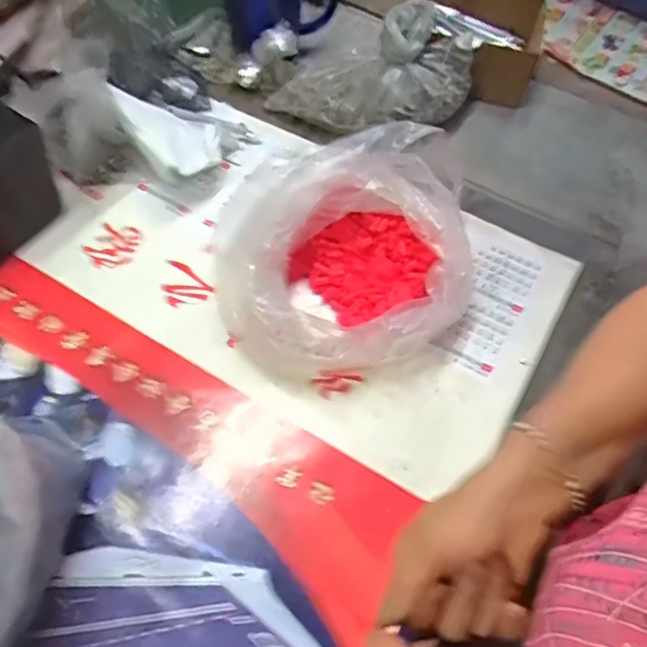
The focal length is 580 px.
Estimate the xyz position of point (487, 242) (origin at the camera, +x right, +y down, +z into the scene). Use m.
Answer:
(0.159, -0.078, 0.560)

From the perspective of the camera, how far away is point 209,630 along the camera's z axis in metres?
0.392

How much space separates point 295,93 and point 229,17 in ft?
0.406

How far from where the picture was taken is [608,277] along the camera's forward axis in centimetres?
55.2

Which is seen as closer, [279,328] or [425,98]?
[279,328]

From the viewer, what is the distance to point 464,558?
333 millimetres

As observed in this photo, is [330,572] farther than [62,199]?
No

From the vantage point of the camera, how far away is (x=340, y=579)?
40.9 cm

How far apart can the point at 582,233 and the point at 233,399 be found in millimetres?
383

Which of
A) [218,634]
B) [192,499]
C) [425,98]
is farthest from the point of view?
[425,98]

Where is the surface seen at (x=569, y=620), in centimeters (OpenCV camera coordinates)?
(12.3, 14.8, 28.8)

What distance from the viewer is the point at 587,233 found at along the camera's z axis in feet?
1.905

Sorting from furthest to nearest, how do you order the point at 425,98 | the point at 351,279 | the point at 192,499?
the point at 425,98, the point at 351,279, the point at 192,499

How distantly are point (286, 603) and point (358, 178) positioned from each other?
14.57 inches

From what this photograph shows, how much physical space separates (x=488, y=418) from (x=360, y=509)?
0.135 meters

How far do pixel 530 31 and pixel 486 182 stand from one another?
0.261 metres

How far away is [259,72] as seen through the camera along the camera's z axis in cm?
65.2

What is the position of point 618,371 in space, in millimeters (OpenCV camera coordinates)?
(221, 36, 433)

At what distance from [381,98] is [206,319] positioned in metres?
0.302

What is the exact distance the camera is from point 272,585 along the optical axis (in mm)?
406

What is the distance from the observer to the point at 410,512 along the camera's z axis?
0.427 metres

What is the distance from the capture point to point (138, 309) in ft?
1.687

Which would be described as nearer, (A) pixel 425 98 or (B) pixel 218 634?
(B) pixel 218 634
